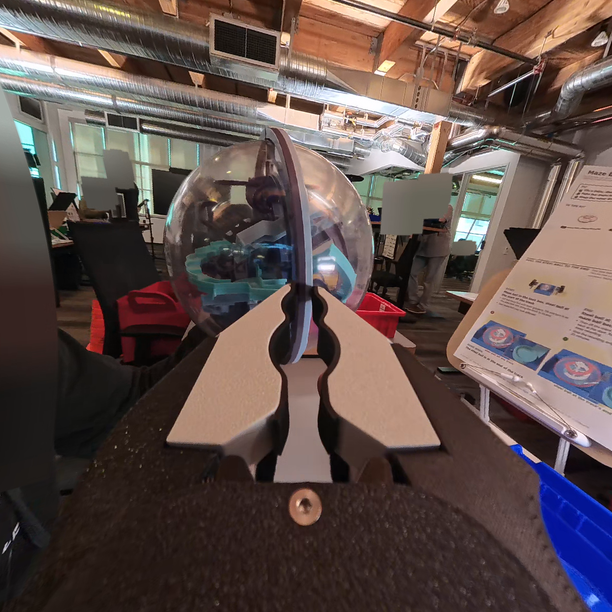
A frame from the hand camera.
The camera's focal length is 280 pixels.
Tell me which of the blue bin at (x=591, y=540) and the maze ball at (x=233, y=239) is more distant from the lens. blue bin
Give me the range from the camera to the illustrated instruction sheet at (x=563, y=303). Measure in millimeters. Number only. 470
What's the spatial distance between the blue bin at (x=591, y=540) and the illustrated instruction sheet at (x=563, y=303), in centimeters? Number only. 33.4
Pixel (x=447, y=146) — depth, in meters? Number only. 4.371
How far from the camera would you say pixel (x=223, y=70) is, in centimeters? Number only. 306.9
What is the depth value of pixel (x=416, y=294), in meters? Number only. 4.183
